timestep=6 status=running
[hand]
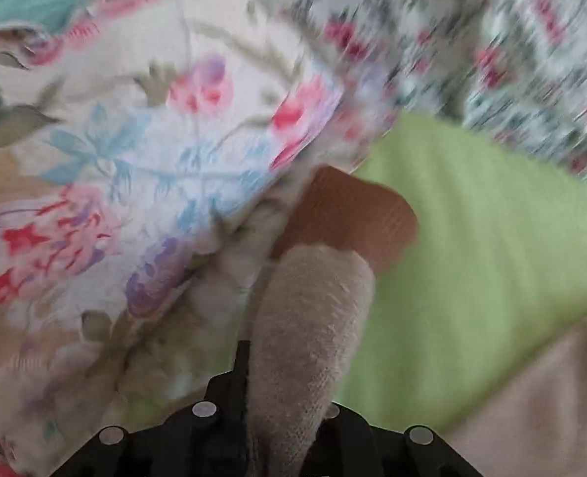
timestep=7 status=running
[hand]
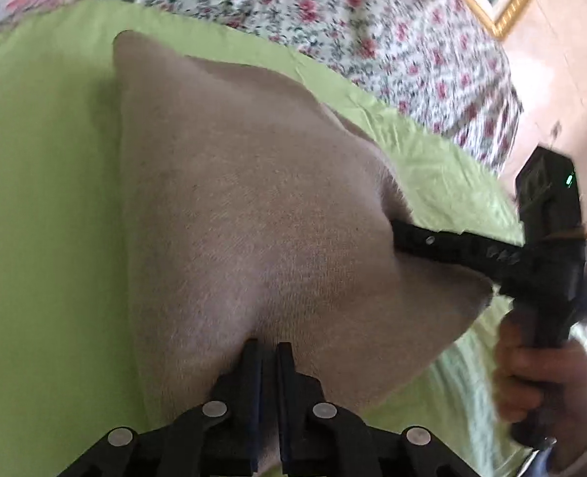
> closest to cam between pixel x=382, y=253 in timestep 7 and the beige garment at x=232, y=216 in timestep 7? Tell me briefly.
The closer one is the beige garment at x=232, y=216 in timestep 7.
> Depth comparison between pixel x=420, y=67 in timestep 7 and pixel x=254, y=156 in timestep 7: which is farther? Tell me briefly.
Pixel x=420, y=67 in timestep 7 is the farther one.
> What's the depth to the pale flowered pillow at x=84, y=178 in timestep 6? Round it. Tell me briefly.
Estimated at 9 centimetres.
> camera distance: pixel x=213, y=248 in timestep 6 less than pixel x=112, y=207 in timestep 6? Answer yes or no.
no
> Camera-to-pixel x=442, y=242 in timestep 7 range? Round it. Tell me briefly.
It's roughly 20 centimetres from the lens.
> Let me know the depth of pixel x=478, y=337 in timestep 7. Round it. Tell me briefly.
It's about 27 centimetres away.
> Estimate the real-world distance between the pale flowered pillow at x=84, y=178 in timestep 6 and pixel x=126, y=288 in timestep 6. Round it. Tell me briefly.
Roughly 5 centimetres.
